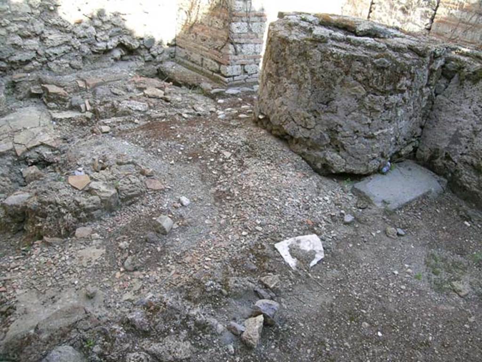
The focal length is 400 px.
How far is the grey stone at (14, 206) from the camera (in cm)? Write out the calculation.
Endpoints: (19, 191), (19, 221)
True size: about 21.7 cm
Size in the image = 221 - 191 = 30 px
Distance from the camera = focal length * true size / size in the image = 400 * 21.7 / 30 = 289.3 cm
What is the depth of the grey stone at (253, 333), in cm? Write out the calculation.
Endpoints: (260, 314), (253, 347)
True size: about 17.9 cm
Size in the image = sqrt((260 - 253)^2 + (347 - 314)^2) = 34 px
Distance from the camera = focal length * true size / size in the image = 400 * 17.9 / 34 = 210.6 cm
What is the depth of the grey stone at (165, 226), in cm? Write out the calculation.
Endpoints: (164, 215), (164, 234)
True size: about 13.4 cm
Size in the image = 234 - 215 = 19 px
Distance from the camera = focal length * true size / size in the image = 400 * 13.4 / 19 = 282.1 cm
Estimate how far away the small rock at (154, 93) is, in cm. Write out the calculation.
Endpoints: (143, 91), (164, 94)
True size: about 25.3 cm
Size in the image = sqrt((164 - 143)^2 + (94 - 91)^2) = 21 px
Distance from the camera = focal length * true size / size in the image = 400 * 25.3 / 21 = 481.9 cm
